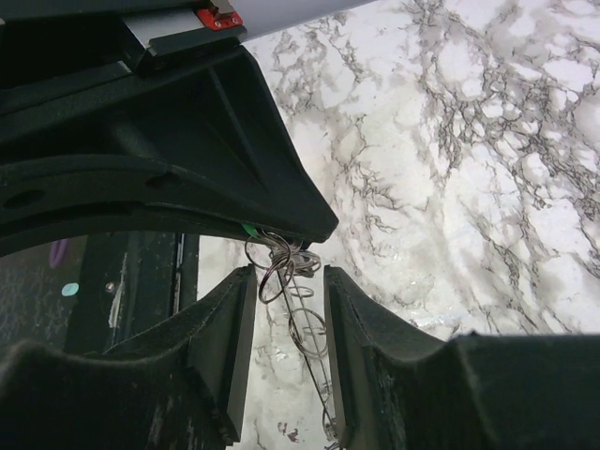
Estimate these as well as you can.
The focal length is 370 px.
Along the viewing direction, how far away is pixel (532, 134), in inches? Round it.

It's about 15 inches away.

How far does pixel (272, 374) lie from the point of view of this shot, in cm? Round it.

33 centimeters or so.

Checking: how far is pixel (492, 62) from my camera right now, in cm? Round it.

45 centimeters, roughly.

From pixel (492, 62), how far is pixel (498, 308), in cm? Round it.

Roughly 32 centimeters.

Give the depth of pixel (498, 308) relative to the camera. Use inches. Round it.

It's about 12 inches away.

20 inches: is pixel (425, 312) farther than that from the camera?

nope

